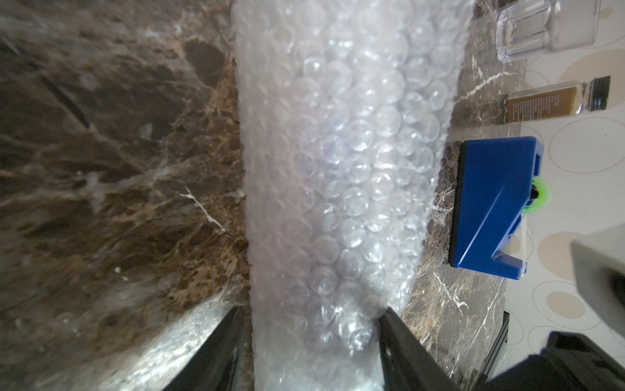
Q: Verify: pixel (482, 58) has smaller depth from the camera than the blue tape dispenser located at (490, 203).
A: nope
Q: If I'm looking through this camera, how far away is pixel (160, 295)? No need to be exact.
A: About 9 cm.
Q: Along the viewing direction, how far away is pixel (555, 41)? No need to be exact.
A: Somewhere near 28 cm.
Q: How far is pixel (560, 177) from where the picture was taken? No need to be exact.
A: 48 cm or so.
